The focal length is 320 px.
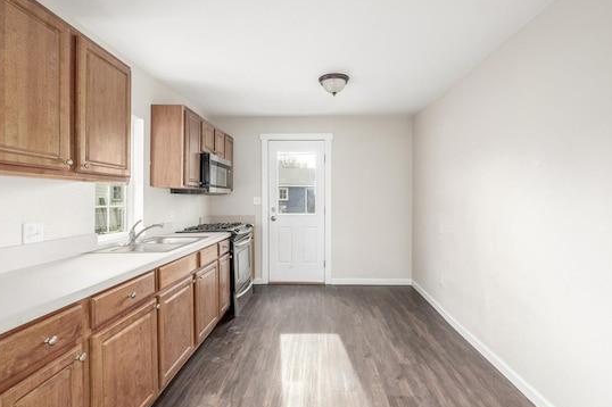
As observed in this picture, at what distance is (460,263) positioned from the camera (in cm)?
301

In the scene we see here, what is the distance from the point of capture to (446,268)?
334 centimetres

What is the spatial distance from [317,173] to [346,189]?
475mm

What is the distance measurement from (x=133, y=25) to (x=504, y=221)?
116 inches

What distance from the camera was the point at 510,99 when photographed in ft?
7.31

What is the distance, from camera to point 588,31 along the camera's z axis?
1572 mm

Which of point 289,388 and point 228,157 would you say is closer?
point 289,388

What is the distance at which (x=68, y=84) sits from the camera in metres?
1.69

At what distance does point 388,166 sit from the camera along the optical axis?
4577mm

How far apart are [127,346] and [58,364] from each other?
44 cm

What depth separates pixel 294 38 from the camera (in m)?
2.30

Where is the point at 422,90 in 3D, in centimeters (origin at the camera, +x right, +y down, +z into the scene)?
(127, -123, 339)

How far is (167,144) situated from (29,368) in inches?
87.1

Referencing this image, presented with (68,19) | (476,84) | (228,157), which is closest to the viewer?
(68,19)

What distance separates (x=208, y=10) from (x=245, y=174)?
280 cm

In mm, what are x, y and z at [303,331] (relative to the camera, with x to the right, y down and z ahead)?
(-21, 1242, 3090)

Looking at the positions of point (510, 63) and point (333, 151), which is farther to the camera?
point (333, 151)

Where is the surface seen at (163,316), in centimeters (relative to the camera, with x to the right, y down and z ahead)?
(-90, 72, 205)

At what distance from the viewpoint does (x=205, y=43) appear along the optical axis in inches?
95.1

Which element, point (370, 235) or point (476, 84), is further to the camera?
point (370, 235)

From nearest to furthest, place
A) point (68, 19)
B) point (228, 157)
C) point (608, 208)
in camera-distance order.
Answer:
point (608, 208) < point (68, 19) < point (228, 157)

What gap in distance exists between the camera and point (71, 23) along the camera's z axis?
2095 millimetres

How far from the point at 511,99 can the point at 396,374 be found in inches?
85.2
